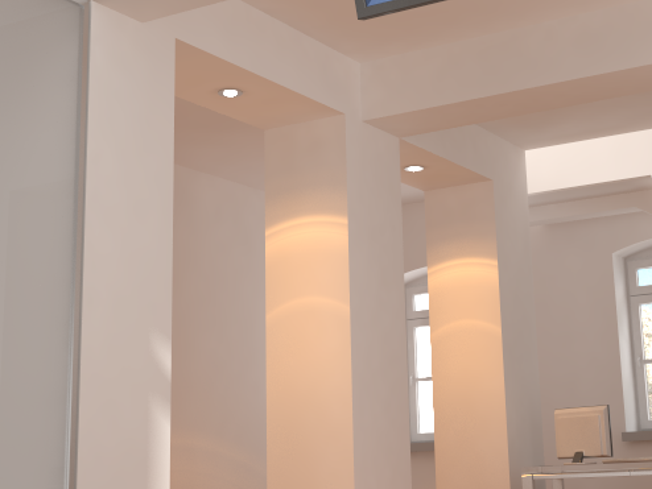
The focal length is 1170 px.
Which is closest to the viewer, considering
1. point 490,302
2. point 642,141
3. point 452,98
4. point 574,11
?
point 574,11

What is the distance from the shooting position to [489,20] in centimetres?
696

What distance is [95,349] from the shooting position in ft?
17.6

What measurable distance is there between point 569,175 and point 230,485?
13.8 ft

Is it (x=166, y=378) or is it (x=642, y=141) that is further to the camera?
(x=642, y=141)

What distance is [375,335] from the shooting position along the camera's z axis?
24.4 feet

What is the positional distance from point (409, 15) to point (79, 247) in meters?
2.58

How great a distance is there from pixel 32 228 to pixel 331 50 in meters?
2.84

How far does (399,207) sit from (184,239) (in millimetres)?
2829

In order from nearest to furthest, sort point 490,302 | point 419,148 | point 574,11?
1. point 574,11
2. point 419,148
3. point 490,302

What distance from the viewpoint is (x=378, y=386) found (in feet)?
24.3

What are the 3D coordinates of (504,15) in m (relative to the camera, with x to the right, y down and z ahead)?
(1.07, -1.37, 6.88)

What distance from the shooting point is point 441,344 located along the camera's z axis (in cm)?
935

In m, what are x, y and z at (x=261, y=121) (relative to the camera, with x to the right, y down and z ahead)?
(-0.41, -0.80, 7.61)

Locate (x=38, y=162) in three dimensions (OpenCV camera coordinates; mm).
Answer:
(-1247, -362, 5236)

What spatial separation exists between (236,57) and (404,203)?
18.3 ft

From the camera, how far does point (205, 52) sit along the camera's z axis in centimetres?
631

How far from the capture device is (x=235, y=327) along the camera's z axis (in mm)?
10633

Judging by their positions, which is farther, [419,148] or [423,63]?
[419,148]

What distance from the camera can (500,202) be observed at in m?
9.38

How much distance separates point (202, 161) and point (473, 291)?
2614 millimetres

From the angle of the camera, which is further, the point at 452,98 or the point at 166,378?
the point at 452,98

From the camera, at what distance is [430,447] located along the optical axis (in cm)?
1131
